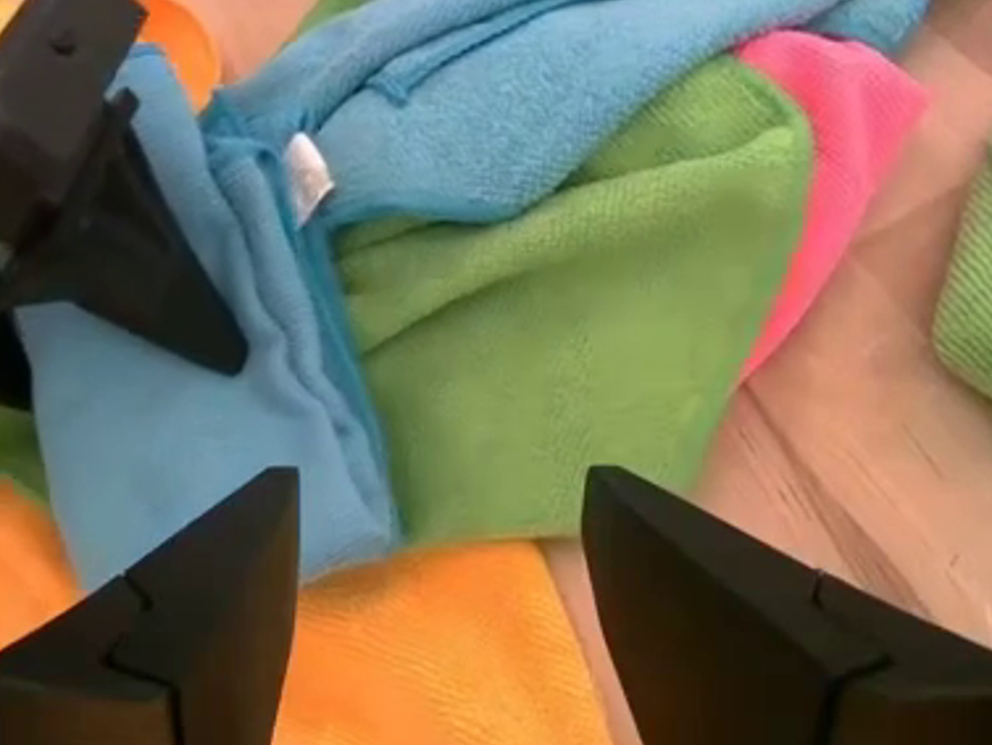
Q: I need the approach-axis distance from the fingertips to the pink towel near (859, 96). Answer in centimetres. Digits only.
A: 13.5
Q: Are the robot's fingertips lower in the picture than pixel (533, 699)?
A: No.
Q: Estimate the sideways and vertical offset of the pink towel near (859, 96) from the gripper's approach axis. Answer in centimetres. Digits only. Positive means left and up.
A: -11.7, 4.1
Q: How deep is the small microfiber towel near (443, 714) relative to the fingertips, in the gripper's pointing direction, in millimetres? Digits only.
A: 72
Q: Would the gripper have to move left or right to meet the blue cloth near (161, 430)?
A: left
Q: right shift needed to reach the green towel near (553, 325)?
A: Yes.
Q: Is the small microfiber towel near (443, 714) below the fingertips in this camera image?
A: Yes.
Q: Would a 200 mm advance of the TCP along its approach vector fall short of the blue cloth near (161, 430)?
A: No.
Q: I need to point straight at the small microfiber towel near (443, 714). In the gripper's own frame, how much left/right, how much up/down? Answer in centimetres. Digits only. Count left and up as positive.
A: -0.7, -10.4
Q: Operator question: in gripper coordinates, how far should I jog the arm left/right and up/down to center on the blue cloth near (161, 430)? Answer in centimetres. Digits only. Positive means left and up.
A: 6.7, -4.5
